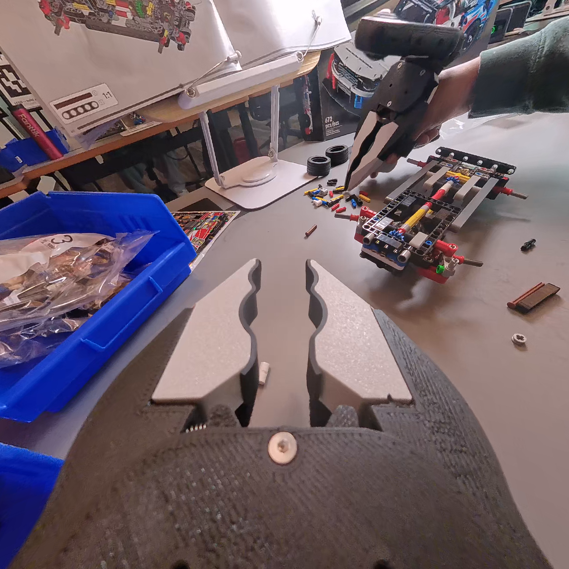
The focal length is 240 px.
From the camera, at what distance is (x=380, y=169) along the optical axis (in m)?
0.35

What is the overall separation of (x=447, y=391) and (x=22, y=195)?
7.462ft

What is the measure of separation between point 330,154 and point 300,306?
35.1cm

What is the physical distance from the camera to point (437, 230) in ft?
0.68

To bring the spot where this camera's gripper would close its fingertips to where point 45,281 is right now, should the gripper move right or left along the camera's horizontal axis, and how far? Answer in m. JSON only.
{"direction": "left", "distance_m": 0.240}

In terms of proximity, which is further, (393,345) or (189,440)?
(393,345)

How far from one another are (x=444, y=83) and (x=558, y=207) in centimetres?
19.6

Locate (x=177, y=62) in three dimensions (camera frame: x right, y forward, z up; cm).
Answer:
(-13.4, 29.9, 27.8)

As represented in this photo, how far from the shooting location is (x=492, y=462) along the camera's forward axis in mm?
52

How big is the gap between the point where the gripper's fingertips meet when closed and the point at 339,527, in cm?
12.6

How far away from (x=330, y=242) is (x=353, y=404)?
0.26 meters

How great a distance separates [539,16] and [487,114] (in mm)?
1005

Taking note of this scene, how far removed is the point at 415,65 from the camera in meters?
0.28

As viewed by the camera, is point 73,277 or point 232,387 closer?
point 232,387

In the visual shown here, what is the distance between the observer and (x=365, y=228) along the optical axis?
20.9 centimetres

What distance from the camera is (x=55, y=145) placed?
3.895 feet

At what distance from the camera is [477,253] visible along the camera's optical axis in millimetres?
243

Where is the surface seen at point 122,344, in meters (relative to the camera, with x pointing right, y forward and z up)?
(-0.173, 0.255, -0.064)

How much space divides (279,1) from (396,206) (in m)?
0.38

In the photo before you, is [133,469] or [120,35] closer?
[133,469]

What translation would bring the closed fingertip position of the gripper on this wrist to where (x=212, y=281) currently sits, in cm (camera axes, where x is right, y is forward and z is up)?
(-8.9, 14.5, -1.1)

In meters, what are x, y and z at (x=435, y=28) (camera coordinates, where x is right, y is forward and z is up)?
(0.154, 0.244, 0.262)

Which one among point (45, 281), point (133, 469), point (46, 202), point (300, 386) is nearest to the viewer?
point (133, 469)

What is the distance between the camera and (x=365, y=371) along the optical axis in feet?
0.23

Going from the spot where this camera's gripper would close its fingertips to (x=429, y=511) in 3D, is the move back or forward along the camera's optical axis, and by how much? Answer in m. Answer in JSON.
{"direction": "back", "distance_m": 0.111}

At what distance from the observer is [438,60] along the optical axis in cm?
26.5

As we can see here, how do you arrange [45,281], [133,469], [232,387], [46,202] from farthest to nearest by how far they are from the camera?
[46,202], [45,281], [232,387], [133,469]
